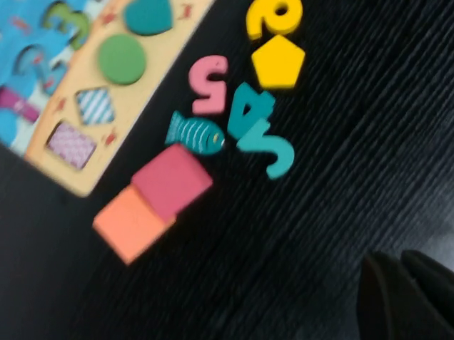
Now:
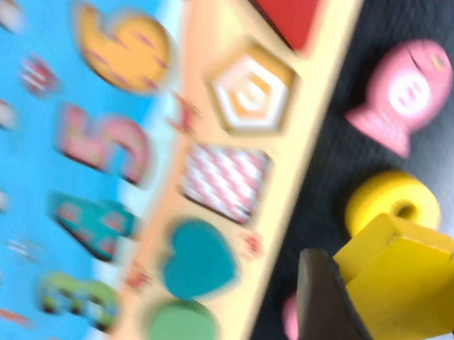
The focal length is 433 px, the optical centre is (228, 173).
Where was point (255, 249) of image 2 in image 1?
[187, 15]
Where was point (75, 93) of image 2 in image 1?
out of view
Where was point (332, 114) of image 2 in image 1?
out of view
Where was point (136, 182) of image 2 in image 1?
out of view
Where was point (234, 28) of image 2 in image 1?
out of view
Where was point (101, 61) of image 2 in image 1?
out of view
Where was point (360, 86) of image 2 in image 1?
out of view
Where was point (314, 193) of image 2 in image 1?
out of view
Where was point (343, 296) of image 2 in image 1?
on the gripper
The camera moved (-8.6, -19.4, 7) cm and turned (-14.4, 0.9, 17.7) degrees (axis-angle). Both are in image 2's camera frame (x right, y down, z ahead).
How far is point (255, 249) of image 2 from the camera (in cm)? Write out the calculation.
Match in image 1: (187, 15)
Lens distortion: small
Corrected for the turn = (187, 15) rotated by (14.4, -0.9, -17.7) degrees = (104, -97)
Shift in y = -97 − 249 = -346 px
Pixels from centre = -97 − 173 = -270 px
Depth = (focal length × move down − pixels from centre × move ahead) ÷ shift = (433 × (-19.4) − (-270) × 7) ÷ (-346) = (-8400.2 − (-1890)) ÷ (-346) = -6510.2 ÷ (-346) = 18.8 cm
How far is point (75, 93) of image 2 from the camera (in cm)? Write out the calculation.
Match in image 1: out of view, so can't triangulate
Depth ≈ 17.1 cm
